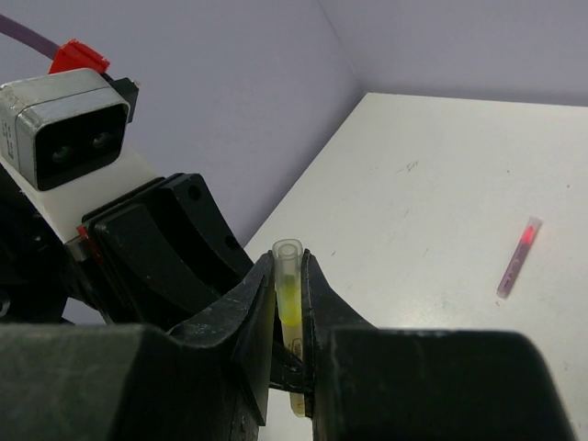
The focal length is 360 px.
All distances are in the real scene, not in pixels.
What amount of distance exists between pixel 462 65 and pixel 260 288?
682 mm

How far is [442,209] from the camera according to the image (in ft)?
1.90

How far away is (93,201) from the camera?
170 mm

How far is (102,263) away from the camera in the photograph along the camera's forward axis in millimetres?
165

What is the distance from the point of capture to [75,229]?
16.4 centimetres

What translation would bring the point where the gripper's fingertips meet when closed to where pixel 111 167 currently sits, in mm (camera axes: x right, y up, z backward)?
(-89, 44, -29)

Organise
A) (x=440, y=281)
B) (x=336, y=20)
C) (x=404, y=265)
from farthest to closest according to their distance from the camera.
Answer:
(x=336, y=20), (x=404, y=265), (x=440, y=281)

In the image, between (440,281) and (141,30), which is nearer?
(440,281)

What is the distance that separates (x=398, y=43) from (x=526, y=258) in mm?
471

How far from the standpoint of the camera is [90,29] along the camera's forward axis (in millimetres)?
549

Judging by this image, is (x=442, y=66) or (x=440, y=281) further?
(x=442, y=66)

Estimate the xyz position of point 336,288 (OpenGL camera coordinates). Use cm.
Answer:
(5.9, -11.7, -60.5)

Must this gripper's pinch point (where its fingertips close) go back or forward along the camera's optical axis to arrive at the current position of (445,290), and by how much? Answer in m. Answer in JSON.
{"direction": "forward", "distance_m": 0.353}

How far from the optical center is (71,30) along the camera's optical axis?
0.54 m

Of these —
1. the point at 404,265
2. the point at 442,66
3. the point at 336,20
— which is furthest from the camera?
the point at 336,20

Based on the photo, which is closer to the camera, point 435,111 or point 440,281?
point 440,281

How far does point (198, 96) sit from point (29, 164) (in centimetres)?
57.2

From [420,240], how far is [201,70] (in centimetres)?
49.1

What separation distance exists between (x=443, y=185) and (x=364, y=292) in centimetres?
22.3

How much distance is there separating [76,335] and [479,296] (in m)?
0.52

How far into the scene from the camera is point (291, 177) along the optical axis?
0.85 meters

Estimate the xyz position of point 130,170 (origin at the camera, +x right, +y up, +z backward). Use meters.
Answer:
(-0.088, 0.025, -0.184)

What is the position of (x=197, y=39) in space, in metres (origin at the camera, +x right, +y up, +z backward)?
(-0.186, 0.321, -0.644)

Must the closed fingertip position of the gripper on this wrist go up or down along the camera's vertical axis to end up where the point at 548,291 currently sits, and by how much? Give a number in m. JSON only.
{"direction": "down", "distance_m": 0.070}

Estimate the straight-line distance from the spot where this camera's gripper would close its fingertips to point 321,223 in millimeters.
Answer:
564

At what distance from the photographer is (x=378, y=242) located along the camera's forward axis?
0.61 metres

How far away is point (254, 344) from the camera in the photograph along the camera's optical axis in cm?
8.4
